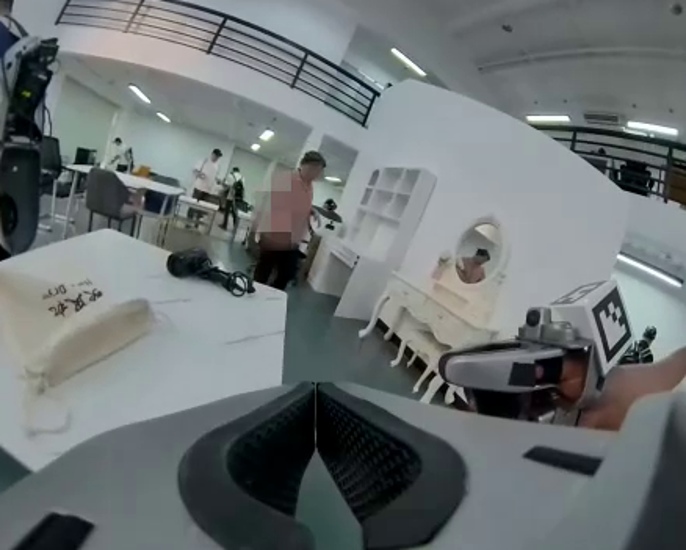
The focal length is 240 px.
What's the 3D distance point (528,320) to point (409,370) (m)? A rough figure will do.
2.20 meters
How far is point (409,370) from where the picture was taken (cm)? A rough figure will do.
219 centimeters
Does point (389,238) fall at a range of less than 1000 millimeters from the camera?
nope
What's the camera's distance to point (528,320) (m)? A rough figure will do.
0.22 meters
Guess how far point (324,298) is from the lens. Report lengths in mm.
3080 millimeters
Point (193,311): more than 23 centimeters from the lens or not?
yep
